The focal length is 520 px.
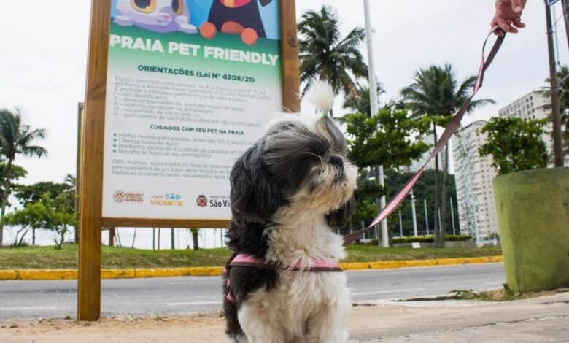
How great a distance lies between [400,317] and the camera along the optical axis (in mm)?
4828

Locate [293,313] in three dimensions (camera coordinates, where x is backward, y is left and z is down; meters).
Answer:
(-2.26, -0.04, 0.62)

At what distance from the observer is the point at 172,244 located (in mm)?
30906

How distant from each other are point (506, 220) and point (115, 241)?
3135 centimetres

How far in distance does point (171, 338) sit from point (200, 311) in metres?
2.65

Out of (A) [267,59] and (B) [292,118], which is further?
(A) [267,59]

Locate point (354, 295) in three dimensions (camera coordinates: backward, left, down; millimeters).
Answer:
(-8688, -1174, 2096)

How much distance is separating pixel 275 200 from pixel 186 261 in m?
12.1

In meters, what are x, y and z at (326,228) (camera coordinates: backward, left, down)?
(-2.53, -0.21, 0.28)

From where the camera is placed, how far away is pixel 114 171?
5.33m

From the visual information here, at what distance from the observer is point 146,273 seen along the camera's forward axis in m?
12.0

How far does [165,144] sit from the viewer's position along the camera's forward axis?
18.3ft

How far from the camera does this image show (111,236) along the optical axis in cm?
2181

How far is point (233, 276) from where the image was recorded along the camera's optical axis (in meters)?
2.30

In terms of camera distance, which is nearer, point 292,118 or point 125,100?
point 292,118

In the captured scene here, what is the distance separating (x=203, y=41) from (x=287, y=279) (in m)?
4.17

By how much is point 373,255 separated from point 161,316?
12.8m

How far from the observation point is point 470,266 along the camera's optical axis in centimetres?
1553

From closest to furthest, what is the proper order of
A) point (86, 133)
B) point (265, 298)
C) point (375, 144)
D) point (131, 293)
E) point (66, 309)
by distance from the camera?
point (265, 298) → point (86, 133) → point (66, 309) → point (131, 293) → point (375, 144)

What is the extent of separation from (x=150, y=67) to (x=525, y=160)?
23.0m

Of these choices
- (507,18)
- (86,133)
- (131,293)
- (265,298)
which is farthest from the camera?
(131,293)

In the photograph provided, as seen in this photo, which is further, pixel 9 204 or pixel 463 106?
pixel 9 204

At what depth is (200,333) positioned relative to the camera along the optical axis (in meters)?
4.34
